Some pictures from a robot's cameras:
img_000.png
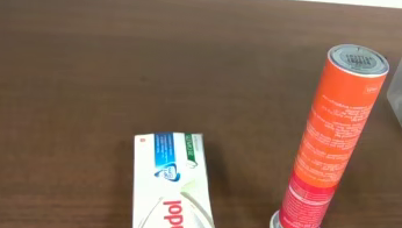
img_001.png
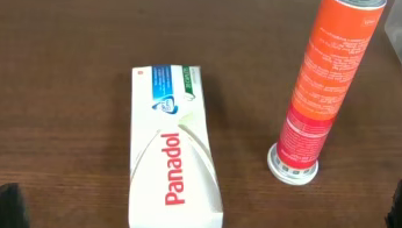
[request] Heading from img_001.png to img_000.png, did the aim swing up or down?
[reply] up
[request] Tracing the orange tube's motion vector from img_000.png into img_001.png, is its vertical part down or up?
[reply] up
